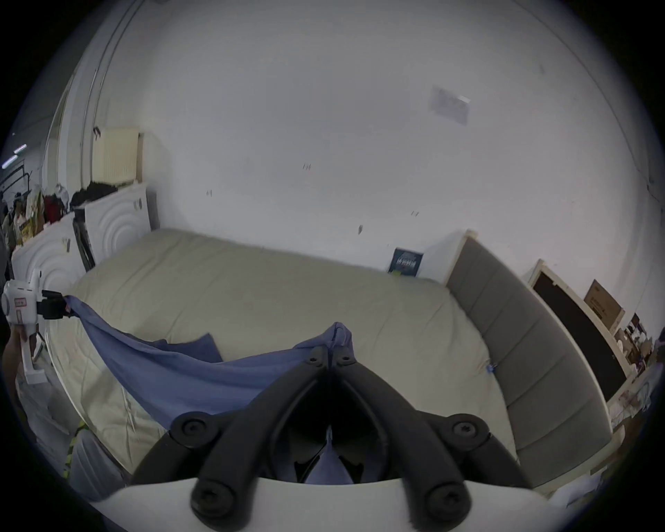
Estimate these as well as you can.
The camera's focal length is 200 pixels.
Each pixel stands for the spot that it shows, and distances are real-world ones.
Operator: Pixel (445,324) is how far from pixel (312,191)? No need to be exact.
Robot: 90 cm
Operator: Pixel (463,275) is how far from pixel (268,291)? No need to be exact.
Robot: 93 cm
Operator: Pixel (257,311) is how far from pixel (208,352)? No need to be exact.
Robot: 22 cm
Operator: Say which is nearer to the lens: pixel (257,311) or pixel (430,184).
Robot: Pixel (257,311)
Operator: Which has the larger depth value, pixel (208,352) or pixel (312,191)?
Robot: Pixel (312,191)
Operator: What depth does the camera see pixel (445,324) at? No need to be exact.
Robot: 70 cm
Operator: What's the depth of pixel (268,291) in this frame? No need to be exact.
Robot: 75 cm
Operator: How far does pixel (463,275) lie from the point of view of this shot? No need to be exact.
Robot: 86 cm
